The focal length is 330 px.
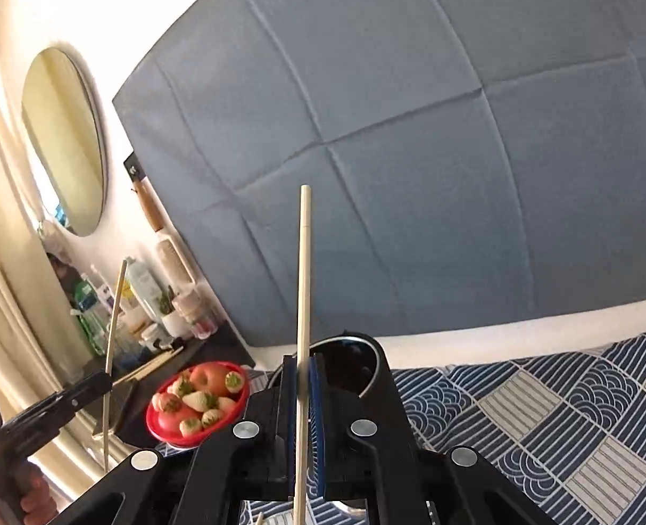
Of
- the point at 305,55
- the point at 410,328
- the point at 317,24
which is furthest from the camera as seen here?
the point at 410,328

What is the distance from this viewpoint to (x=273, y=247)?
52.7 centimetres

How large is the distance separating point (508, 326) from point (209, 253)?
1.756 feet

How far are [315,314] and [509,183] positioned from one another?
0.379m

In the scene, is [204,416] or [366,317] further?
[366,317]

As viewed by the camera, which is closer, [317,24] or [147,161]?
[317,24]

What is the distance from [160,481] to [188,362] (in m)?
0.609

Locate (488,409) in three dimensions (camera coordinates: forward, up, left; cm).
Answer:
(31.3, -16.3, -19.4)

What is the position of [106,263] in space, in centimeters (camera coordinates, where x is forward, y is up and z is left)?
(82.7, 0.6, 64.6)

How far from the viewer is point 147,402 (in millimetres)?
506

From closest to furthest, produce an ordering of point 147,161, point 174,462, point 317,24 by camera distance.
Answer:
point 174,462, point 317,24, point 147,161

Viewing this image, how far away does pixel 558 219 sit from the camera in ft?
1.024

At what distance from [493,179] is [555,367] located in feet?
0.772

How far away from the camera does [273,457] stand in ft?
0.229

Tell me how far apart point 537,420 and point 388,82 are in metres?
0.406

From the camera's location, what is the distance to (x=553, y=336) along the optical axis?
1.150 ft

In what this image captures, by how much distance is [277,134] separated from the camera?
420 mm

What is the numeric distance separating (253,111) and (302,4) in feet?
0.554

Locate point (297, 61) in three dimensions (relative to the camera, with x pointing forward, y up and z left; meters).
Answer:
(0.357, 0.255, 0.026)

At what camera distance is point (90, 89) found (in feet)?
1.715

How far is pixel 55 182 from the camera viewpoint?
0.751 meters

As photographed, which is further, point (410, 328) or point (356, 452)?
point (410, 328)

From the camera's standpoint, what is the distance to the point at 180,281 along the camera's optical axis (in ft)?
2.192
